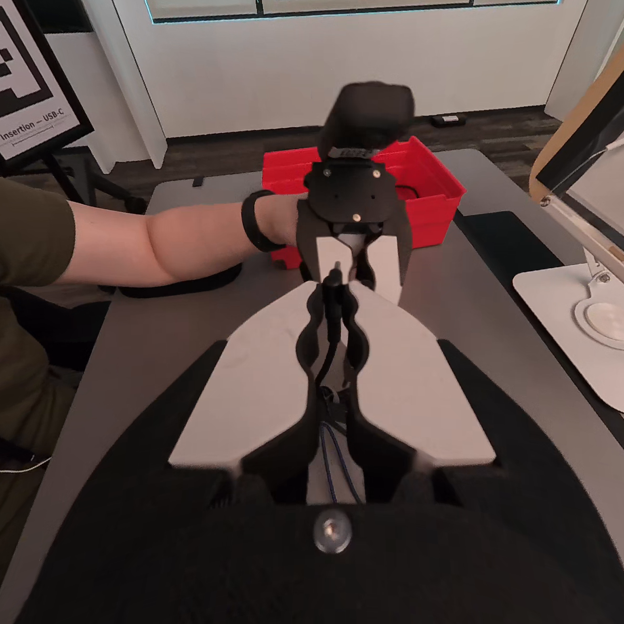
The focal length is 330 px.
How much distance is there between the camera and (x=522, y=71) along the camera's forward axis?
2565 mm

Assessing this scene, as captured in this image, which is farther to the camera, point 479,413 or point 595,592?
point 479,413

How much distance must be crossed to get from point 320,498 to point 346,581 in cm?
29.9

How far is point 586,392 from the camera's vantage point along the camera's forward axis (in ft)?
1.14

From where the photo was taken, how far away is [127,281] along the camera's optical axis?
0.47 metres

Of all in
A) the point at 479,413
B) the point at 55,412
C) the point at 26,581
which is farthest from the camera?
the point at 55,412

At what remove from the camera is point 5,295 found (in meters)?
0.56

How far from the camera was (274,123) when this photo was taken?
267.9 centimetres

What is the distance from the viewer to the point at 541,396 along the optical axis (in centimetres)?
35.0

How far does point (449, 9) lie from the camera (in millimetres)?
2249

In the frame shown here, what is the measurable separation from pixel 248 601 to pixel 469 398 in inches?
2.28

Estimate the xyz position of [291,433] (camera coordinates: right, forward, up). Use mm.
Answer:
(-4, 71, -26)

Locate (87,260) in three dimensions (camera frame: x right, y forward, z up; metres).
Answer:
(-0.272, 0.424, 0.065)

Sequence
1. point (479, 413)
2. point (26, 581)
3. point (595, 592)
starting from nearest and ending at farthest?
point (595, 592) < point (479, 413) < point (26, 581)

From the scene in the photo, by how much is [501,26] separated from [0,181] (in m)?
3.37

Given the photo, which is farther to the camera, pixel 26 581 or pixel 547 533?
pixel 26 581

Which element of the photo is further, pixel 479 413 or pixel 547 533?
pixel 479 413

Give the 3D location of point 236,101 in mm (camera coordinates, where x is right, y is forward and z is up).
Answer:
(-562, 2540, 1633)

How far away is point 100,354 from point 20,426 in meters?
0.10

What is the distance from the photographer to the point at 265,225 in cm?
35.6

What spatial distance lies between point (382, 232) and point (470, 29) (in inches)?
125.08

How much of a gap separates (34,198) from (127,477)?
1.464 ft

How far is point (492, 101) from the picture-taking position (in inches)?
107.00
